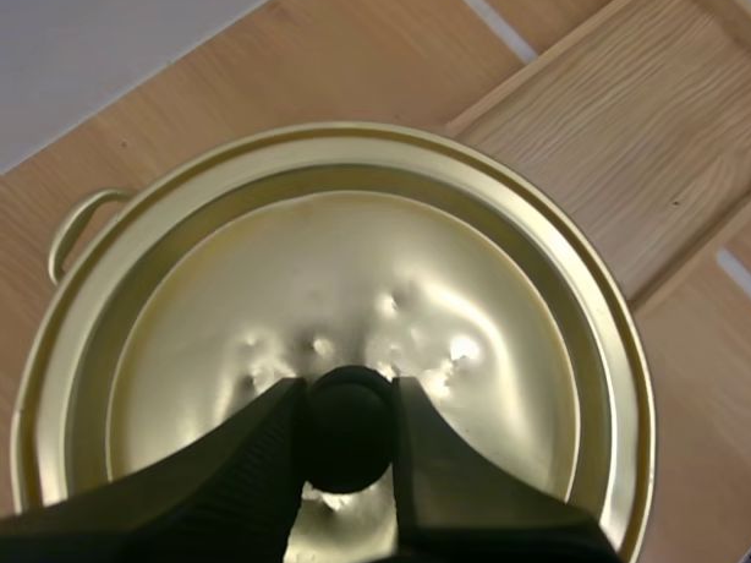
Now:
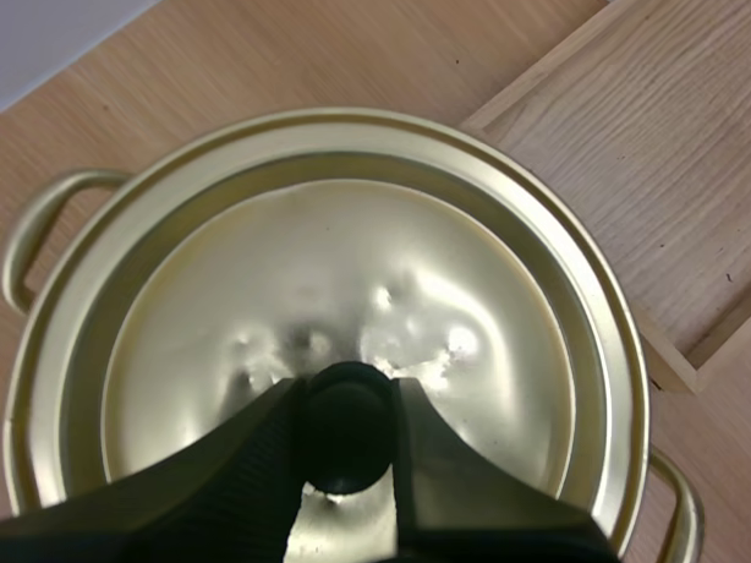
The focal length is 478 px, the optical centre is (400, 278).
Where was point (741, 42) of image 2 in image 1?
[632, 97]
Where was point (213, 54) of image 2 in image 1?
[209, 104]
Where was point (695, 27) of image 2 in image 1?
[594, 85]
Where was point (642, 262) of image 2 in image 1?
hidden
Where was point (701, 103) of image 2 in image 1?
[599, 144]
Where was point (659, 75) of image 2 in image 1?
[565, 122]
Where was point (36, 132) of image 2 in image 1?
[69, 164]
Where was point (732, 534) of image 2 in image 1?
hidden
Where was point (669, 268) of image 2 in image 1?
hidden
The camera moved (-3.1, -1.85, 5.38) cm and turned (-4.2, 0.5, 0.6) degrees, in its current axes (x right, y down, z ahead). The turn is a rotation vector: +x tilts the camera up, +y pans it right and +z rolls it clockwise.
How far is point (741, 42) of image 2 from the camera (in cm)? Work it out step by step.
In image 1: (632, 97)
Lens distortion: small
Corrected for the turn = (632, 97) rotated by (4.2, -0.5, -0.6) degrees = (632, 54)
Disparity in x = 632 - 741 = -109 px
Pixels from centre = 632 - 400 = 232 px
Depth = (focal length * move right - pixels from centre * move ahead) / disparity = (478 * (-3.1) - 232 * 5.38) / (-109) = (-1481.8 - 1248.16) / (-109) = -2729.96 / (-109) = 25.0 cm
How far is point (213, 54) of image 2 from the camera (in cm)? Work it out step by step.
In image 1: (209, 104)
Lens distortion: small
Corrected for the turn = (209, 104) rotated by (4.2, -0.5, -0.6) degrees = (196, 65)
Disparity in x = 196 - 213 = -17 px
Pixels from centre = 196 - 400 = -204 px
Depth = (focal length * move right - pixels from centre * move ahead) / disparity = (478 * (-3.1) - (-204) * 5.38) / (-17) = (-1481.8 - (-1097.52)) / (-17) = -384.28 / (-17) = 22.6 cm
